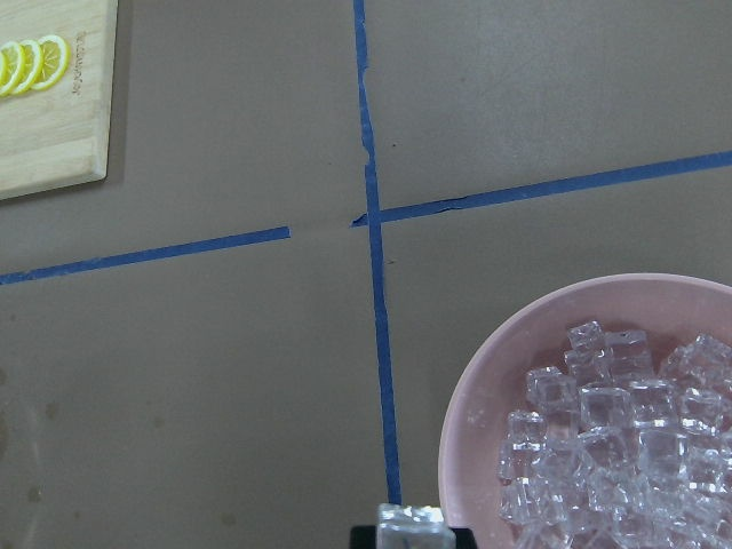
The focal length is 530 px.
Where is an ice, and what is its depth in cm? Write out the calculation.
Pixel: (652, 395)
Edge pixels: (651, 379), (654, 426)
Size in the image = sqrt((654 - 651)^2 + (426 - 379)^2) = 47 px
Actual size ≈ 2.6 cm
Distance = focal length * actual size / size in the image = 530 * 2.6 / 47 = 29.3 cm
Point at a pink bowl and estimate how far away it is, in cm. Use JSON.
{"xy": [675, 308], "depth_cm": 28.0}
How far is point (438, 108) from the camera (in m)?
0.422
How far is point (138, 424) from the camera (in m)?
0.438
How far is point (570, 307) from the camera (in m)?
0.288
